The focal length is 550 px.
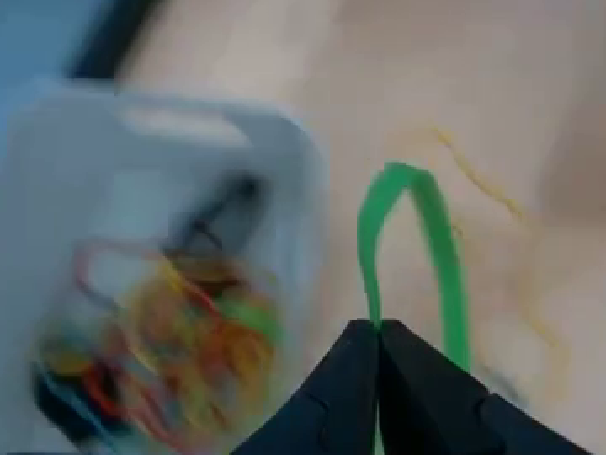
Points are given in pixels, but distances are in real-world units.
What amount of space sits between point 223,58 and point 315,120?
2.66 inches

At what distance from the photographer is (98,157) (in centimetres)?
28.0

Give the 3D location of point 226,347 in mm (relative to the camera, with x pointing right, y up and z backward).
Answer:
(-35, -55, -247)

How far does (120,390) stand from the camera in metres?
0.250

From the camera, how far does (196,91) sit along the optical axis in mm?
313

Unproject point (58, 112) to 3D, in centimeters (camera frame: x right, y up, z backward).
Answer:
(-10.7, 5.0, -24.0)

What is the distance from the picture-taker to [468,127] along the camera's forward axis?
29.0 centimetres

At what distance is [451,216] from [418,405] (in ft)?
0.712

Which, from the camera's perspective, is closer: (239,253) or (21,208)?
(21,208)

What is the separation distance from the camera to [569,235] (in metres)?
0.269

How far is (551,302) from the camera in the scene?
0.858ft

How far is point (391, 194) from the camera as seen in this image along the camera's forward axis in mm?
282

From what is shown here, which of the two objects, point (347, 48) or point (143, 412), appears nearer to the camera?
point (143, 412)

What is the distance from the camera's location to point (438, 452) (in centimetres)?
6.4

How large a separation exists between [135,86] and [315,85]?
0.104 meters

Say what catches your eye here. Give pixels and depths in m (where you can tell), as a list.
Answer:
- green rubber band [414, 243]
- bin [155, 305]: 0.259 m

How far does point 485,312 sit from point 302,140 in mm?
125

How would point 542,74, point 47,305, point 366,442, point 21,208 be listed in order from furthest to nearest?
point 542,74 → point 47,305 → point 21,208 → point 366,442
